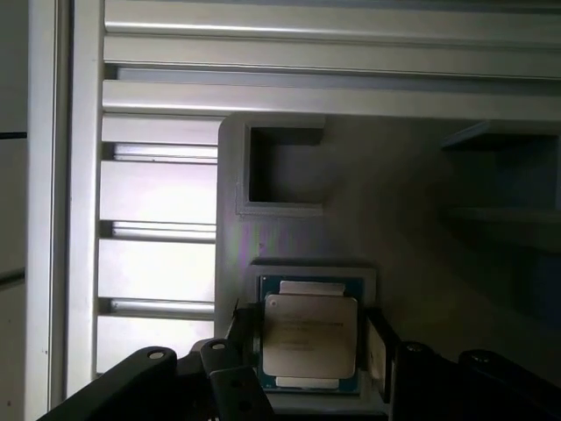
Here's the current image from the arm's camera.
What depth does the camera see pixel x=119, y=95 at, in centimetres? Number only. 17.2
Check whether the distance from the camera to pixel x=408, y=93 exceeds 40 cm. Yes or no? No
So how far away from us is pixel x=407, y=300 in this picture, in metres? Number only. 0.168
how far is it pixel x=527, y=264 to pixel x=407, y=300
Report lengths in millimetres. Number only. 56
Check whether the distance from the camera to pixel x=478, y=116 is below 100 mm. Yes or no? No
